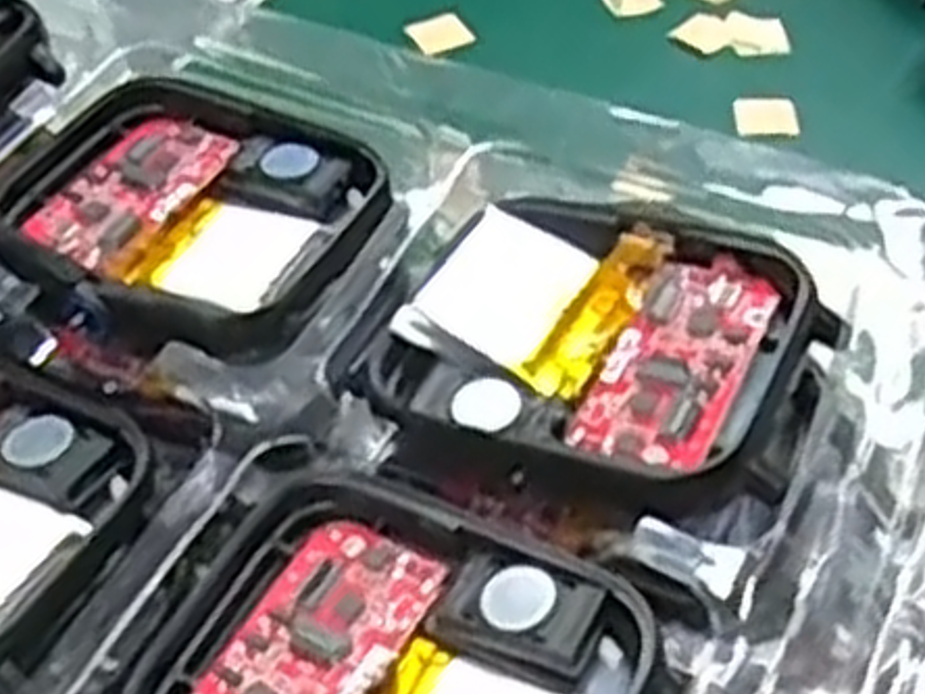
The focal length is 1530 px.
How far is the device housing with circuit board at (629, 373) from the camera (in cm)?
16.6
